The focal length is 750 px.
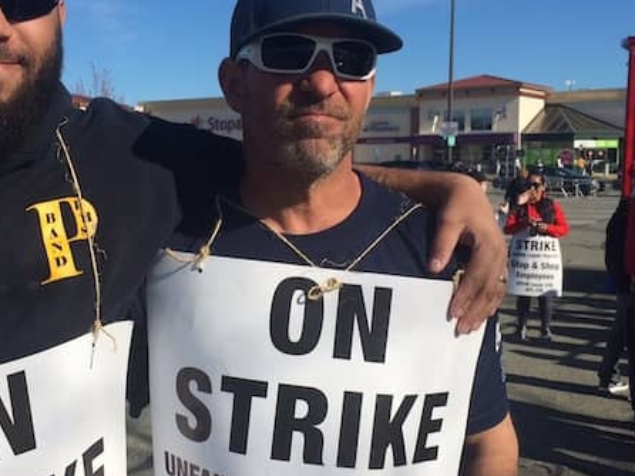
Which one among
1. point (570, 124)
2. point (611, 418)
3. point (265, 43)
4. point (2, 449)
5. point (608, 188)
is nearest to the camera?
point (2, 449)

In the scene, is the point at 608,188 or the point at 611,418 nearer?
the point at 611,418

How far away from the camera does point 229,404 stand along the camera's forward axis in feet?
5.51

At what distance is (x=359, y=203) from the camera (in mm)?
1883

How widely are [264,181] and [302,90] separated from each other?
0.79 feet

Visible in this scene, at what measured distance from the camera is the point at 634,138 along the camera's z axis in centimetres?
828

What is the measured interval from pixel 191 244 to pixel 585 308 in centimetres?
916

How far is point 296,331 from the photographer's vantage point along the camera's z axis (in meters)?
1.71

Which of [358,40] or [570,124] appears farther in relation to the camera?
[570,124]

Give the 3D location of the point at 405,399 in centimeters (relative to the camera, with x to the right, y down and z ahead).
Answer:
(20, 37, 174)

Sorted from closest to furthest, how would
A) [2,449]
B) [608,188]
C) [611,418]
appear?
[2,449], [611,418], [608,188]

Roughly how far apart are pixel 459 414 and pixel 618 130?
51.1 metres

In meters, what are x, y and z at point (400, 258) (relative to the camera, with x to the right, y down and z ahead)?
(0.20, 0.05, 1.82)

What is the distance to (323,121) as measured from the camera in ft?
5.62

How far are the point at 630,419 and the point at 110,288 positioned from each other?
520cm

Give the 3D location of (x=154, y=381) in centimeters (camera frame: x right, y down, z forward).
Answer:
(-39, 34, 175)

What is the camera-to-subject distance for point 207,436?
169cm

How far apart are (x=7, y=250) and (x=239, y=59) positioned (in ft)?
2.31

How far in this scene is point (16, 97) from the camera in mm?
1515

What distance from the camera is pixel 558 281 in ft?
26.3

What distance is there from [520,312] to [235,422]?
6894mm

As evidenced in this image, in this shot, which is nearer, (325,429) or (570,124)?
(325,429)

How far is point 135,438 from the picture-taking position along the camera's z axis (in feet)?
15.8
